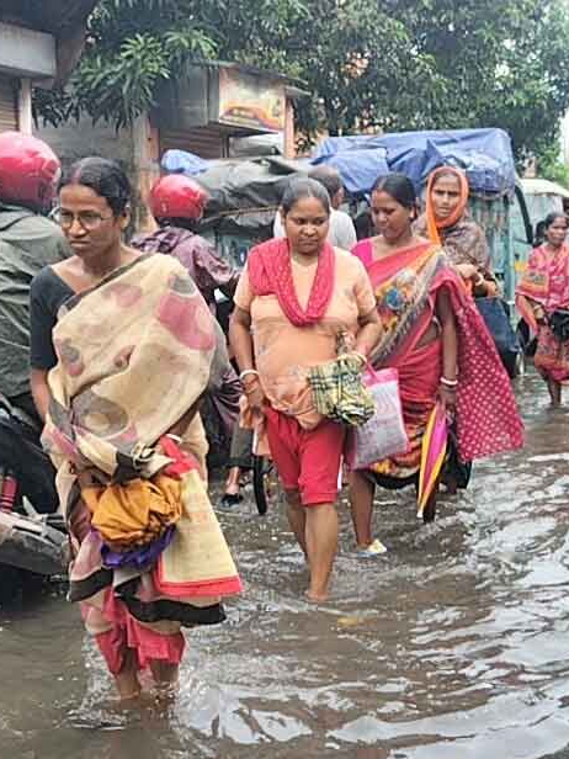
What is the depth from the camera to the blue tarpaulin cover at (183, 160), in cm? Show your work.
Edges: (159, 160), (207, 163)
True size across the view ≈ 35.1 cm
Size in pixels = √((207 - 159)² + (163 - 160)²) = 48 px
Focal length ≈ 1410 px
Depth = focal length · true size / size in pixels = 1410 · 35.1 / 48 = 1031.1 cm
